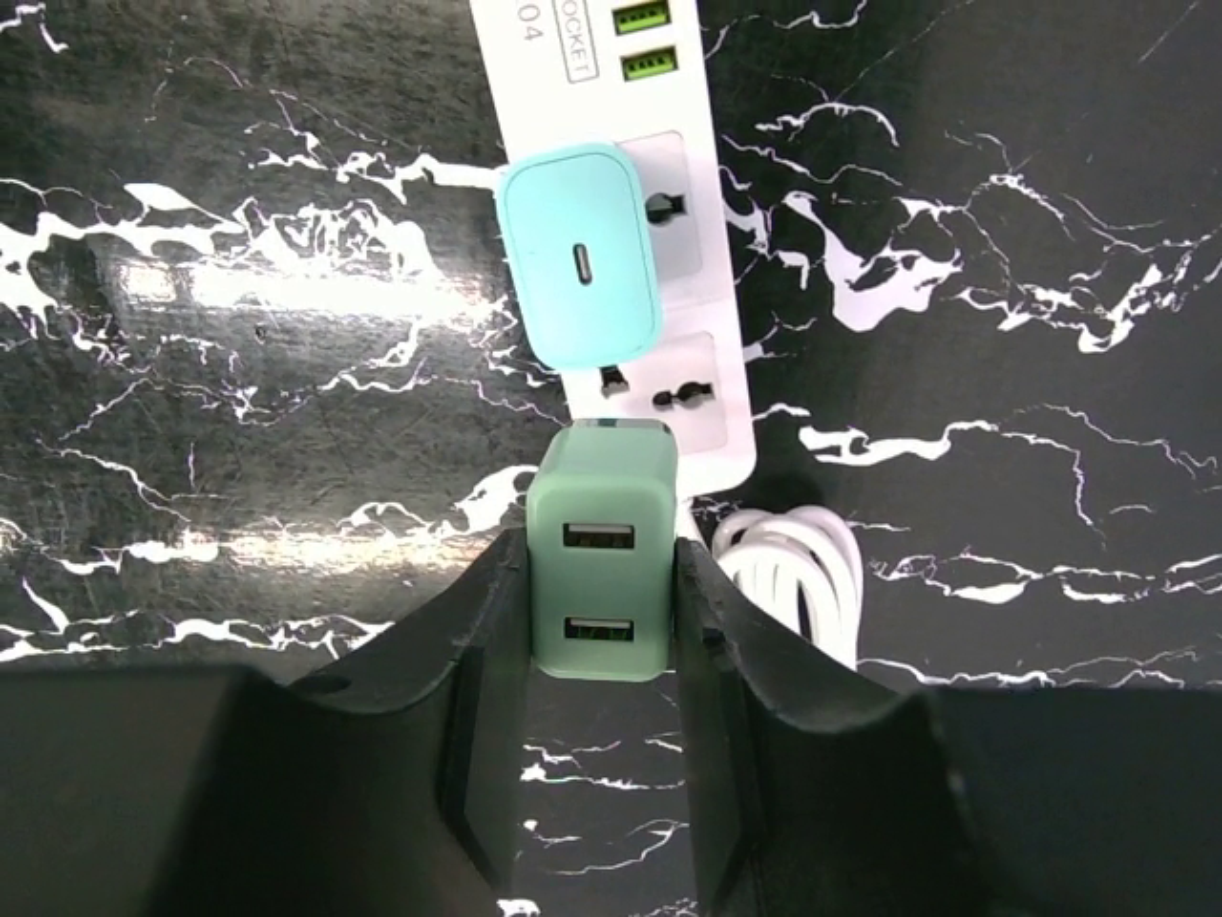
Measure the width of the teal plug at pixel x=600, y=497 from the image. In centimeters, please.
about 2.5 centimeters
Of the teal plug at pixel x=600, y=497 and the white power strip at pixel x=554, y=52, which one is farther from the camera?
the white power strip
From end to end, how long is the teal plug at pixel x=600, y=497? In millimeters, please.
about 50 millimeters
